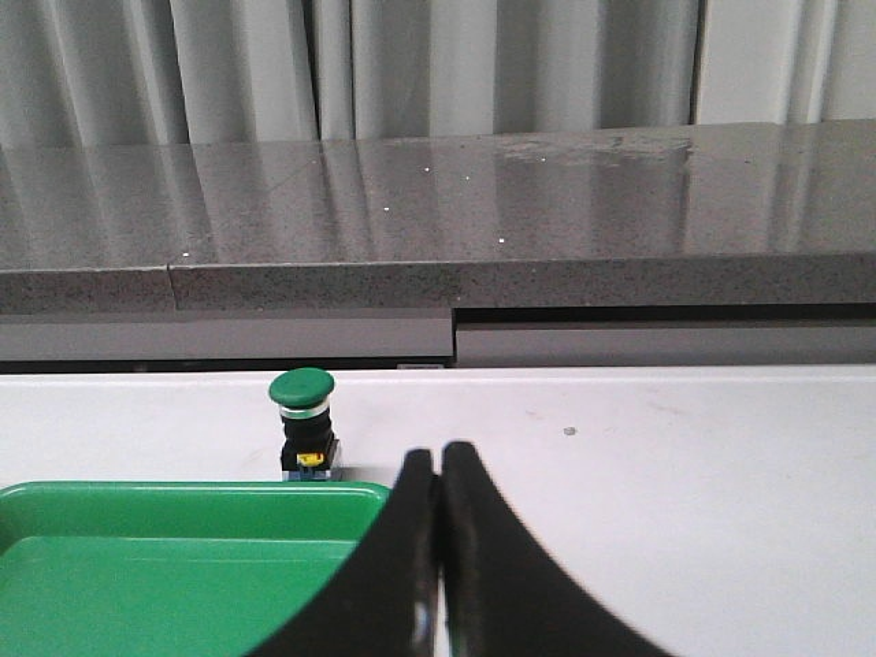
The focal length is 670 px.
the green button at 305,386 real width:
37 millimeters
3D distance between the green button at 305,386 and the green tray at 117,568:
140 millimeters
